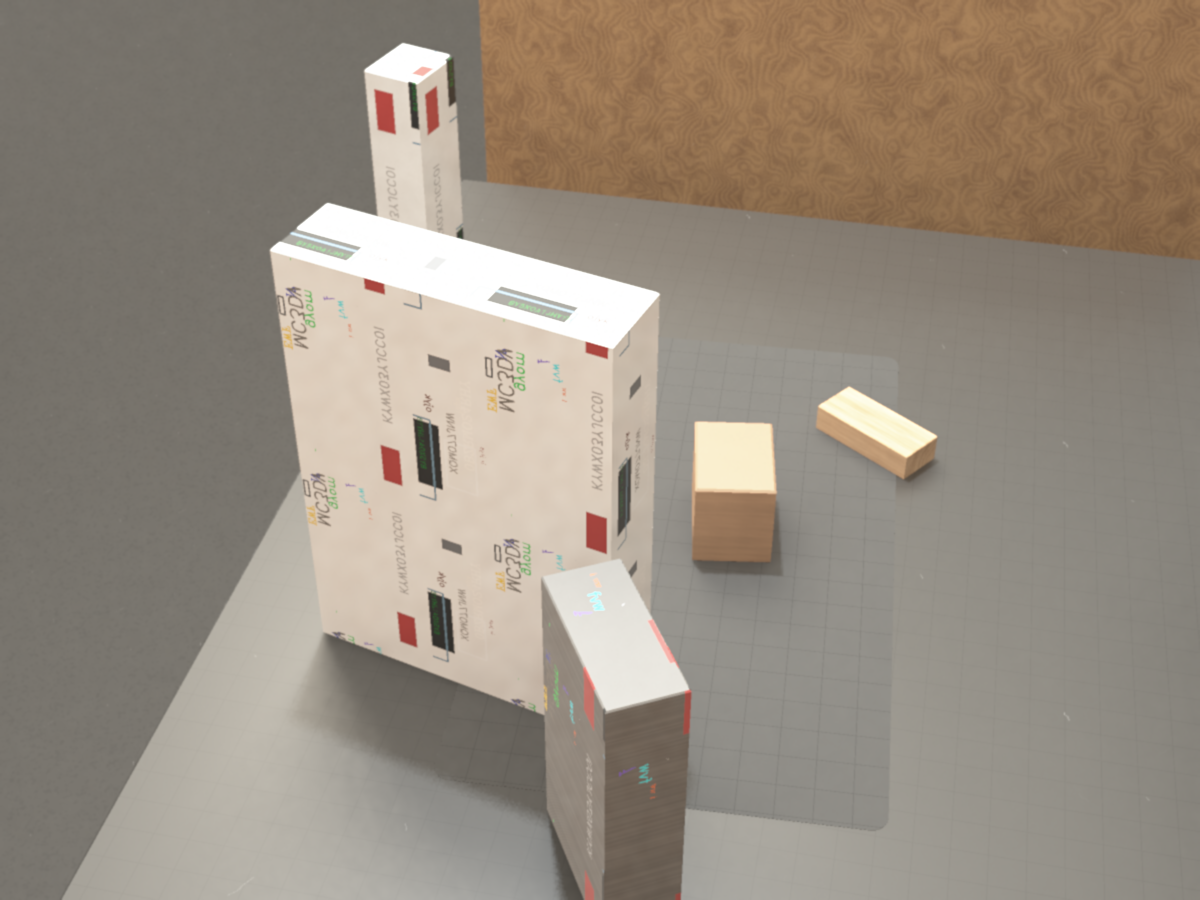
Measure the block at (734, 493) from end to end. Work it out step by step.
True size ~ 8.6 cm
Endpoints: (734, 423), (734, 560)
Apparent size = 560 - 423 = 137 px
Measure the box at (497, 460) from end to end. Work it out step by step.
True size ~ 19.7 cm
Endpoints: (299, 455), (654, 465)
Apparent size = sqrt((654 - 299)**2 + (465 - 455)**2) = 355 px
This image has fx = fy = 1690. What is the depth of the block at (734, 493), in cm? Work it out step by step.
Distance from the camera = focal length * true size / apparent size = 1690 * 8.6 / 137 = 106.1 cm
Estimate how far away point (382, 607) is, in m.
0.962
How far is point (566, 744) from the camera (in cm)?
81.6
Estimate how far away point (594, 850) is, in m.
0.804
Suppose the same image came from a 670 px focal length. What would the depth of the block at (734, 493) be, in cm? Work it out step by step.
Distance from the camera = focal length * true size / apparent size = 670 * 8.6 / 137 = 42.1 cm
